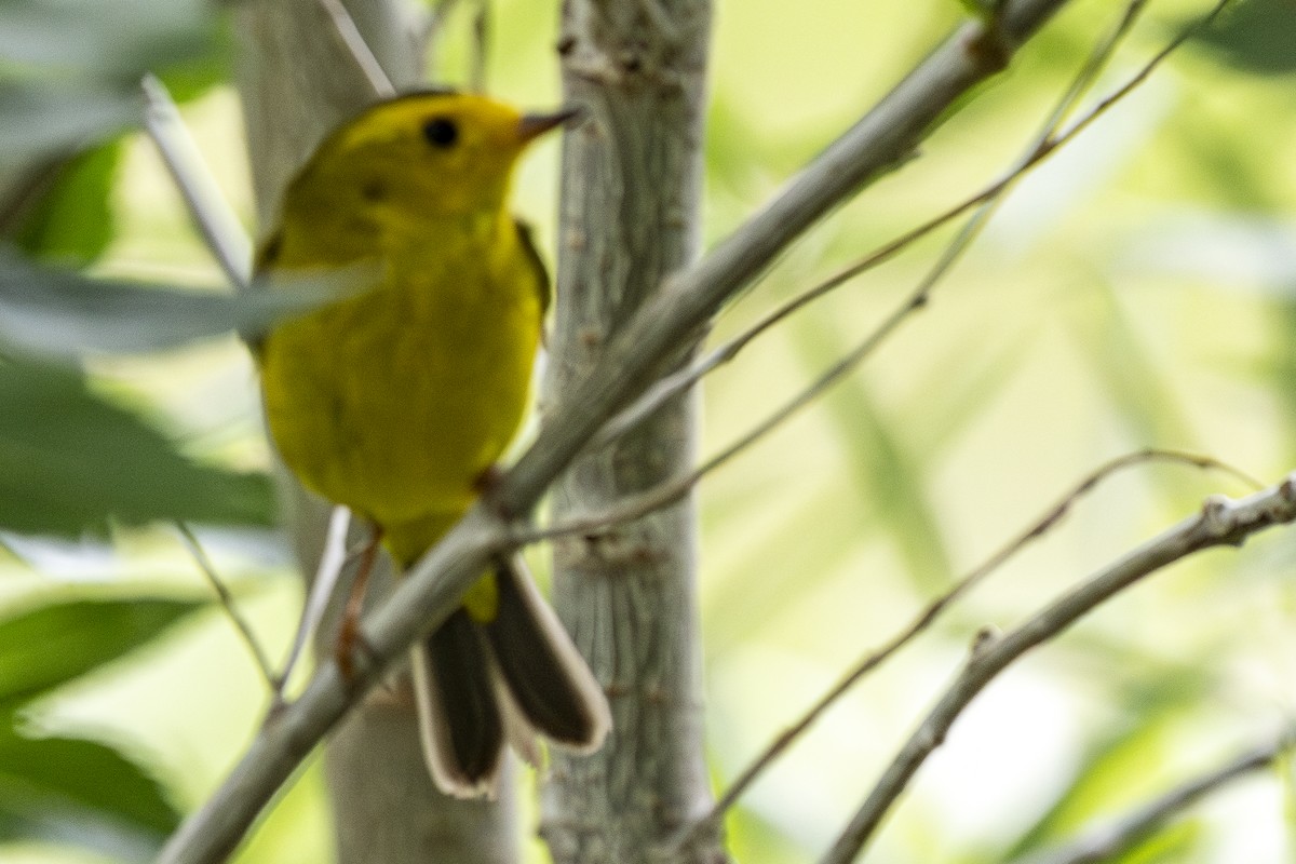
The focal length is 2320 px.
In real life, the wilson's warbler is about 4.6 inches long.
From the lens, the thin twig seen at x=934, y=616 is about 12.6 inches away.
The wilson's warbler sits 14.9 inches from the camera.
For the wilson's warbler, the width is 1.7 inches.
